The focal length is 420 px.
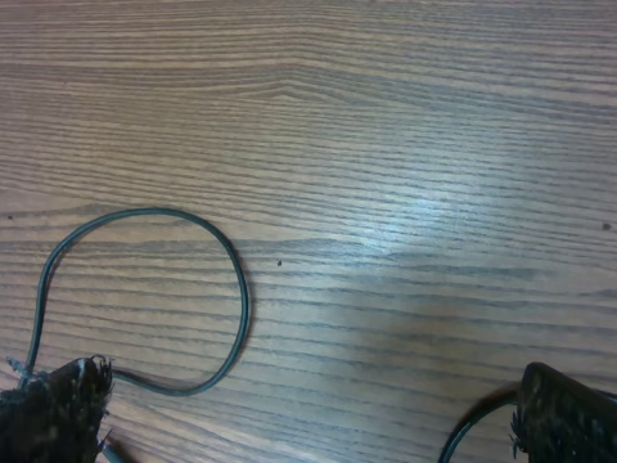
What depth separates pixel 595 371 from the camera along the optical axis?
200 mm

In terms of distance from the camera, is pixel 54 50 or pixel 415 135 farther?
pixel 54 50

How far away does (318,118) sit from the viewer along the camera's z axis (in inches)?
9.71

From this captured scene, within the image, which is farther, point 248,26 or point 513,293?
point 248,26

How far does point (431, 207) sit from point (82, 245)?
0.746ft

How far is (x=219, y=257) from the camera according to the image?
257mm

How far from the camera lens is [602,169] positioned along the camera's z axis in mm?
206

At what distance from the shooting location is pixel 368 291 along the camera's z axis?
0.760 feet

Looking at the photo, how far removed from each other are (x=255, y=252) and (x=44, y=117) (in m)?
0.189

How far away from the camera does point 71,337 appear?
0.919 feet

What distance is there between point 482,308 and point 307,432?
4.67 inches

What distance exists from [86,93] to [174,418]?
0.226 meters

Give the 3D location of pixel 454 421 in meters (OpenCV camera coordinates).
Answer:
(0.076, 0.099, 0.215)

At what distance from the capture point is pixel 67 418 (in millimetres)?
79

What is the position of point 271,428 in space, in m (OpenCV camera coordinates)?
(-0.021, 0.113, 0.240)

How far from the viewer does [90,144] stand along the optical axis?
28.8 cm

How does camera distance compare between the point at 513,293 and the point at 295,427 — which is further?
the point at 295,427

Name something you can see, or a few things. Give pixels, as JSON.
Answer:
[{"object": "dark cord", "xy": [458, 432]}]
